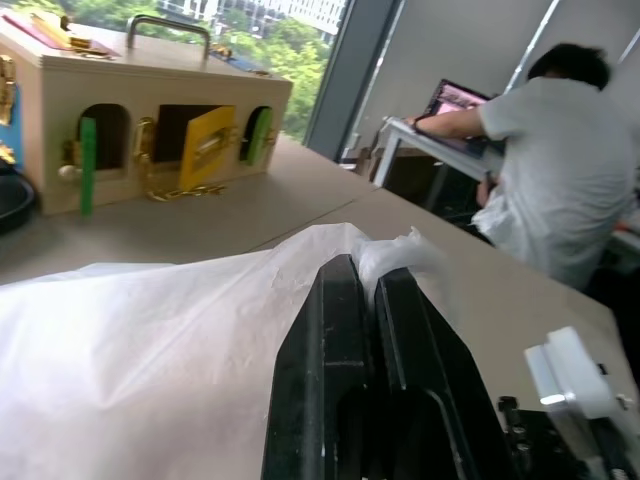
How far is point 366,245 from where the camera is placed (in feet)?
0.300

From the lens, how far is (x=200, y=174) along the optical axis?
16.13 inches

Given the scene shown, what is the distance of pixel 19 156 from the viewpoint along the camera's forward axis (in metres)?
0.308

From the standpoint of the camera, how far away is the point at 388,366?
0.063 meters

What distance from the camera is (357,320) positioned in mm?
68

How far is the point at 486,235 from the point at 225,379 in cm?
101.3

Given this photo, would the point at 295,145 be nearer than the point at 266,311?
No

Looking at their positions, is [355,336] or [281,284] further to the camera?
[281,284]

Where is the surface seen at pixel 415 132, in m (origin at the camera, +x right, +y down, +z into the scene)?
(0.328, -0.373, 1.358)

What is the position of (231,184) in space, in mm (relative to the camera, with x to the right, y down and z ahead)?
(-107, -67, 475)

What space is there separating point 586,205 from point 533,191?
0.123 meters

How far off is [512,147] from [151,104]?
1019 millimetres

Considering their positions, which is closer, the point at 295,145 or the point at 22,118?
the point at 22,118

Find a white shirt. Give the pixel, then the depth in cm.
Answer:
(560, 170), 97.5 cm

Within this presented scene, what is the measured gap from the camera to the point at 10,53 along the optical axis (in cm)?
27.1

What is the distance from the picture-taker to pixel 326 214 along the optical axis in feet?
1.624

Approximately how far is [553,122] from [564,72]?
0.621 ft

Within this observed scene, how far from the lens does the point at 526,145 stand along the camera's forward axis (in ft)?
3.397
